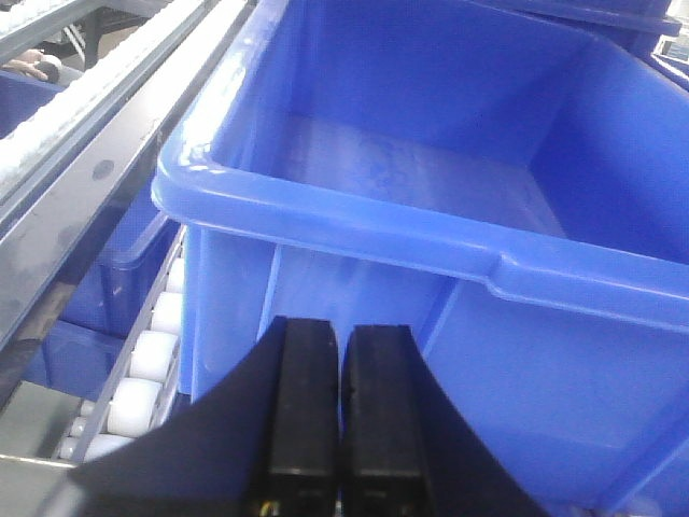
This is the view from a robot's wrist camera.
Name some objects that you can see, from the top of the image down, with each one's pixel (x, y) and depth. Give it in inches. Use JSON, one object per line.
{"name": "blue plastic bin", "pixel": [509, 190], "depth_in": 23.6}
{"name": "blue plastic bin", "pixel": [112, 293], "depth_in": 27.8}
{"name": "blue plastic bin", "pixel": [73, 360], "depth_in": 31.6}
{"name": "metal roller conveyor", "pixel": [85, 447], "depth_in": 11.6}

